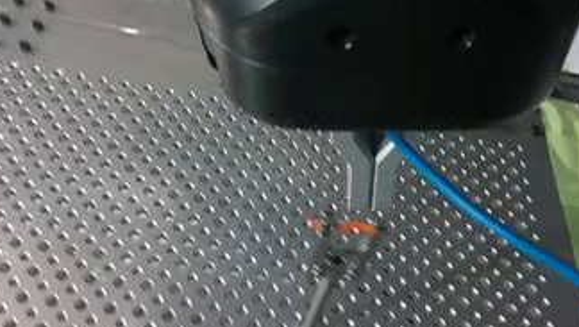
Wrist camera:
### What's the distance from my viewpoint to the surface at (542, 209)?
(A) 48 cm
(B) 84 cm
A

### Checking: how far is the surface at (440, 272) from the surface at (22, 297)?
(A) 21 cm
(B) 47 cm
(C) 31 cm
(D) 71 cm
C

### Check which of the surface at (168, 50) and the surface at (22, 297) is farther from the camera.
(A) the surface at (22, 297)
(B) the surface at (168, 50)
B

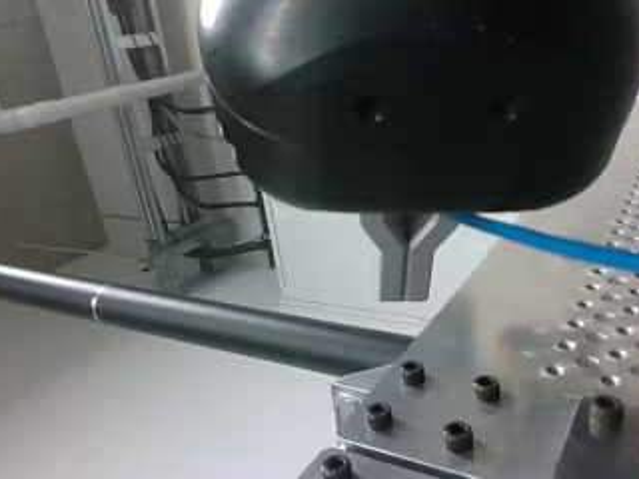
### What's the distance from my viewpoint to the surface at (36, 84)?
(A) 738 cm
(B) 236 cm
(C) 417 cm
B

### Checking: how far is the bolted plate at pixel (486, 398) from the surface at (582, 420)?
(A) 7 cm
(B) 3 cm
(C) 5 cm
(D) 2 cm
B

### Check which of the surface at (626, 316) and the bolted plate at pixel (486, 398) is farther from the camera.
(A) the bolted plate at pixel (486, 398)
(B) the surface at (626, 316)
B

